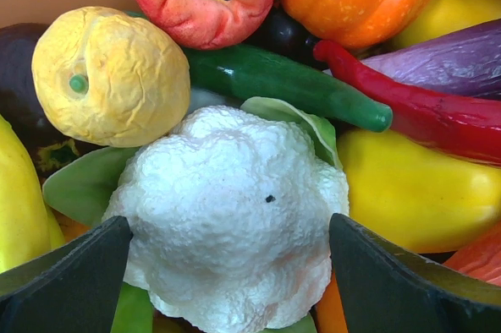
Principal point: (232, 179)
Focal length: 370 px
(1) Hey, could you tell me where the glossy red chilli sits relative to the gripper camera? Give me x, y, z in centimetres, with the axes defined as x right, y forward, z up.
Solution: (8.0, 12.7, 1.9)
(2) Along the camera's axes (x right, y forward, z up), how many centimetres is the wrinkled yellow lemon from the gripper's fingertips in x, in y, and in z? Make each value positive if it lies on that axis's positive side of the fingertips.
Solution: (-4.2, -1.9, 5.7)
(3) Roughly where is the streaky purple aubergine relative to the camera, in centimetres? Use x right, y forward, z up for the axes and give x, y, z.
Solution: (9.9, 13.6, 4.6)
